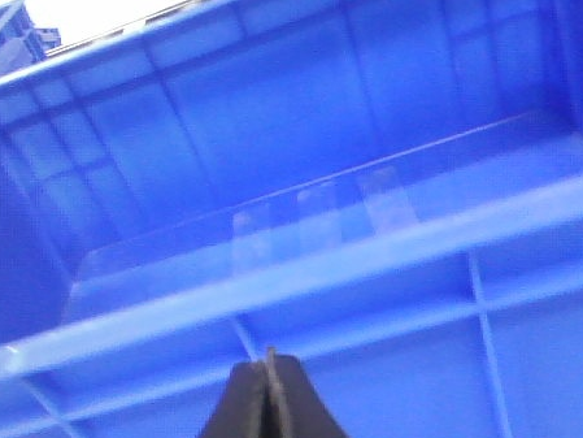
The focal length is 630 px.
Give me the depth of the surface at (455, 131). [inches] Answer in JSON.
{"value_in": 18}

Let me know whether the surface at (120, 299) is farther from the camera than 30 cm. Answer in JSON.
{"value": true}

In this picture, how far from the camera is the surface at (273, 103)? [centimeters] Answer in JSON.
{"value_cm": 44}

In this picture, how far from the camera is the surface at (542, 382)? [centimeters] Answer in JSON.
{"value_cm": 19}

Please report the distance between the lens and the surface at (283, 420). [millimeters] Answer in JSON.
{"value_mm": 89}

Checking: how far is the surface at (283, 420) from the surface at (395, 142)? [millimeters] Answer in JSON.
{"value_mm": 394}

